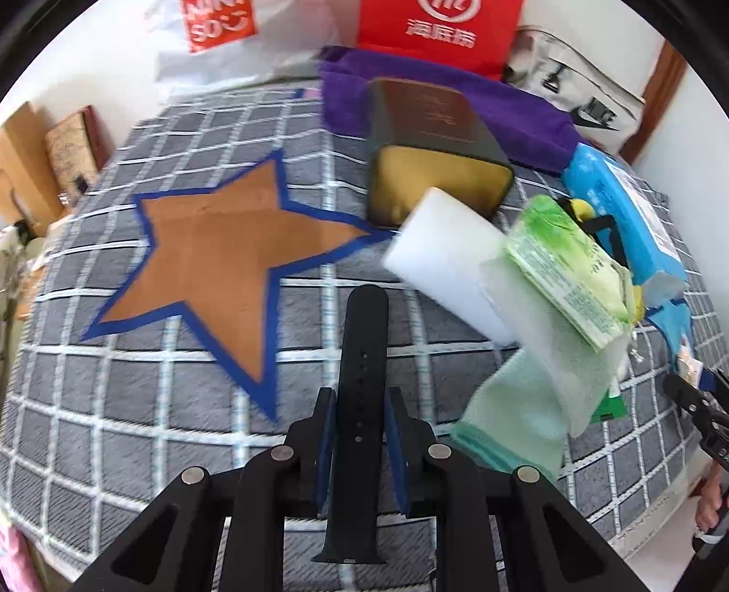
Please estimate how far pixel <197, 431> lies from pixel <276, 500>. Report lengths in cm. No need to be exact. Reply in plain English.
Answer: Looks like 8 centimetres.
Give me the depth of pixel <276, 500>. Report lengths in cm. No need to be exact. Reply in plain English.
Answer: About 6 centimetres from the camera.
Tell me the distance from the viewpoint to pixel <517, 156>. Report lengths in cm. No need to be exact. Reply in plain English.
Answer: That's 24 centimetres.
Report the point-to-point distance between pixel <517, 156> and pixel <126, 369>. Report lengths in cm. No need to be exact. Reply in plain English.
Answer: approx 35 centimetres
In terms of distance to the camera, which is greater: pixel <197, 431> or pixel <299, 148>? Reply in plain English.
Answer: Pixel <299, 148>, by depth.
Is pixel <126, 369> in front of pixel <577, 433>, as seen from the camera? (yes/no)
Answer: no
